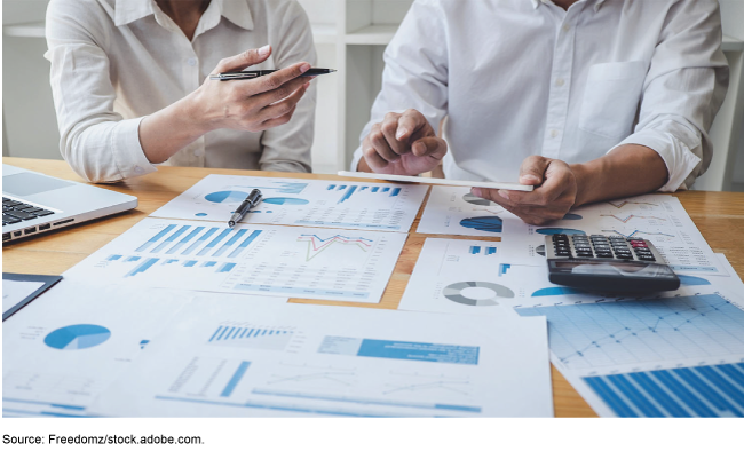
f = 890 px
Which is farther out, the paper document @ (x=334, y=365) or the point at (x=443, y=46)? The point at (x=443, y=46).
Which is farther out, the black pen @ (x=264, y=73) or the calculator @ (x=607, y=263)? The black pen.
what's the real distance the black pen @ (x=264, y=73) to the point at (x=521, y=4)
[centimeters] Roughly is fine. 41 centimeters.
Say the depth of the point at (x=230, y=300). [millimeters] 722 millimeters.
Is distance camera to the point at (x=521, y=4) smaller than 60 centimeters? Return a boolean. False
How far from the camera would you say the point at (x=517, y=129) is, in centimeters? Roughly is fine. 124 centimeters.
